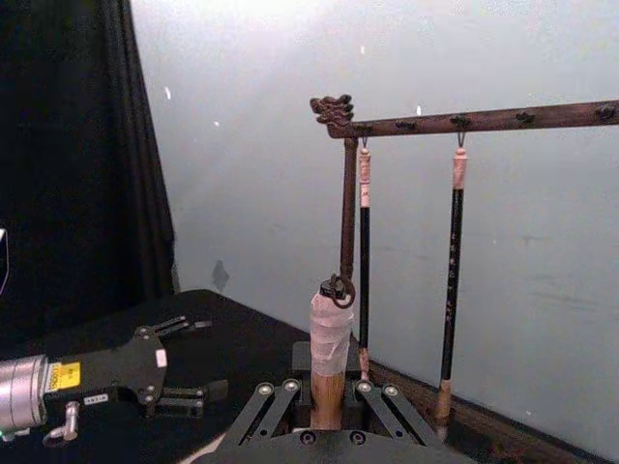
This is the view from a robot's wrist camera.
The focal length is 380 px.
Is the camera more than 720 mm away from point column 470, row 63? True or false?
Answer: False
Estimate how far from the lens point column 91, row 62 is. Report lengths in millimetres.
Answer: 856
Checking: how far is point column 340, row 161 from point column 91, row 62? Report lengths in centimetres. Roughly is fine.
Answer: 68
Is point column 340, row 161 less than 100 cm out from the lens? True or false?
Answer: True
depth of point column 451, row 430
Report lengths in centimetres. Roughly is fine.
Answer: 32
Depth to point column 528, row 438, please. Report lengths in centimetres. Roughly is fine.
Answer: 28
